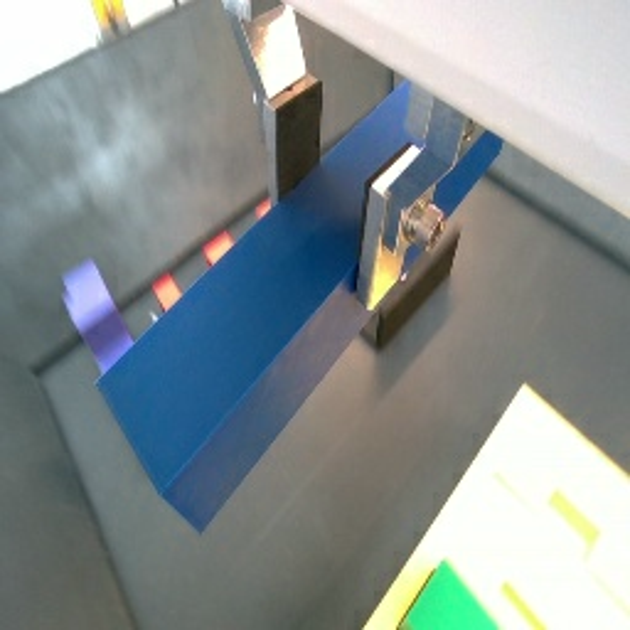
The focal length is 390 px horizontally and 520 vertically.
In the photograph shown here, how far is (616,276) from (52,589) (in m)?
0.57

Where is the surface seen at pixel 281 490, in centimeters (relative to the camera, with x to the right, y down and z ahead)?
(-2.2, 11.3, 33.4)

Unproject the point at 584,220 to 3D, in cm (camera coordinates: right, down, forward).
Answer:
(32.7, -8.7, 45.1)

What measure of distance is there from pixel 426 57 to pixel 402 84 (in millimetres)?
154

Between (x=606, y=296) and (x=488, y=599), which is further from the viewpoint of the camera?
(x=606, y=296)

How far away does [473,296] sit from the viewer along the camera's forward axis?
42.1 cm

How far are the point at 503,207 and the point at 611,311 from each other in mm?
148

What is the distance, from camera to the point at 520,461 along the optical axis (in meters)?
0.28

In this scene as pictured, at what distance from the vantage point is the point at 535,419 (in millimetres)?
294

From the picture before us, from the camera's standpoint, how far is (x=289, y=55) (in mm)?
146

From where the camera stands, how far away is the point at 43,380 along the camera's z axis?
402mm

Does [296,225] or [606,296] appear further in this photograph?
[606,296]

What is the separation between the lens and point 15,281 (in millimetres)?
388

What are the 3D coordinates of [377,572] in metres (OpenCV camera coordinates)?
(0.055, 0.149, 0.300)

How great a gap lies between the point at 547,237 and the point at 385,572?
353mm

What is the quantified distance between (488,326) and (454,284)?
52 millimetres

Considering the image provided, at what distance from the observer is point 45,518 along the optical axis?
30.0cm

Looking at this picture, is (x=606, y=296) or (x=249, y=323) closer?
(x=249, y=323)

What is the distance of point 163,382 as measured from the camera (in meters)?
0.13

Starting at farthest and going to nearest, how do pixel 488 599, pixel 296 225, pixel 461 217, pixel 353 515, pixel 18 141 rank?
pixel 461 217 → pixel 18 141 → pixel 353 515 → pixel 488 599 → pixel 296 225

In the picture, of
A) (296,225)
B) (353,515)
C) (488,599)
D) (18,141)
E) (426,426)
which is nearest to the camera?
(296,225)

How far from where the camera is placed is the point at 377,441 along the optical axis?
0.35 meters

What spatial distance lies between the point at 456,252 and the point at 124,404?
40.8 centimetres
